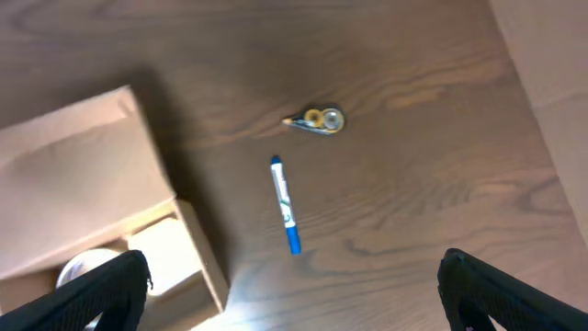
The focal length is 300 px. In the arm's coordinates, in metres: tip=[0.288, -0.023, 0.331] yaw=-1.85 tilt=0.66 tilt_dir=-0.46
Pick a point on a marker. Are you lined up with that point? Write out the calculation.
Marker: pixel (277, 162)
Spot straight below the gripper: (259, 239)
Gap right in the image ≈ 0.023 m
Gap up in the image ≈ 0.112 m
Image right, in the arm's axes = (cos(yaw), sin(yaw)) = (cos(-1.85), sin(-1.85)) = (-0.276, -0.961)
Image up, in the arm's axes = (-sin(yaw), cos(yaw)) = (0.961, -0.276)
Move = gap right × image right + gap up × image up = 0.023 × (-0.276, -0.961) + 0.112 × (0.961, -0.276) = (0.101, -0.053) m
New position = tip + move = (0.288, -0.023) + (0.101, -0.053) = (0.389, -0.076) m
Length of the move = √(0.101² + (-0.053)²) = 0.114 m
Lined up (within 0.02 m)? 0.114 ≥ 0.02, so no
